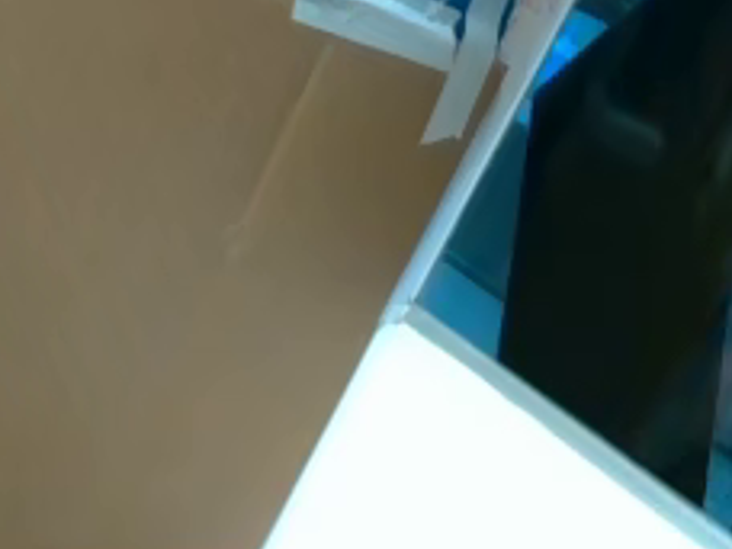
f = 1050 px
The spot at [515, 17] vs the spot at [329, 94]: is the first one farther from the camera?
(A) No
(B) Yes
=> B
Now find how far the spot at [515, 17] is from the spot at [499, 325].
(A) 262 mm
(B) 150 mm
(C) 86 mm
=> A
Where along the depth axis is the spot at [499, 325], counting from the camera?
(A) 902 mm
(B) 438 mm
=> A
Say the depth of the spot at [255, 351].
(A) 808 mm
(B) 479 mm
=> A
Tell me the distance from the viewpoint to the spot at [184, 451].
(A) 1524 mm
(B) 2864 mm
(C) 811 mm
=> C
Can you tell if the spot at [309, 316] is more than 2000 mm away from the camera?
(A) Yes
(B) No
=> B
